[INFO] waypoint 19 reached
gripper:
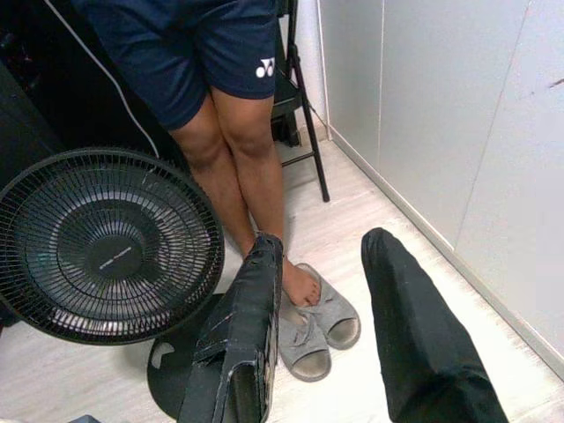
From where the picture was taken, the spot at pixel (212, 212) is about 56.3 centimetres away.
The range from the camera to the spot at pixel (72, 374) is 92.0 centimetres.
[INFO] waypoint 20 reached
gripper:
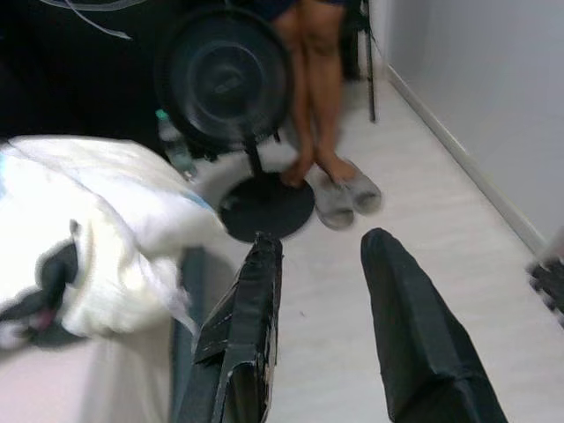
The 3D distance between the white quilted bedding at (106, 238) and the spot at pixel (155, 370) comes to 24.1 centimetres.
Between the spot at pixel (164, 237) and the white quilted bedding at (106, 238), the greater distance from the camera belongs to the spot at pixel (164, 237).
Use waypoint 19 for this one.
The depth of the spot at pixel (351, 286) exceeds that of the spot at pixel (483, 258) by 16.0 centimetres.
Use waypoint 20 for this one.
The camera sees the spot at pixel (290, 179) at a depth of 122.3 centimetres.
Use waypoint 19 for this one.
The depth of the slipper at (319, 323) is 86.8 centimetres.
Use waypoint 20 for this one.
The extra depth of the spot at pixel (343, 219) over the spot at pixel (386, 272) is 102.3 centimetres.
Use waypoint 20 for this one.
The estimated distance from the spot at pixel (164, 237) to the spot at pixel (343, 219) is 65.7 centimetres.
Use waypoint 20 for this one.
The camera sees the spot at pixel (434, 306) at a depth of 6.9 centimetres.
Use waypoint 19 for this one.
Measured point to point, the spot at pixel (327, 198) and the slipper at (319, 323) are 45.7 centimetres apart.
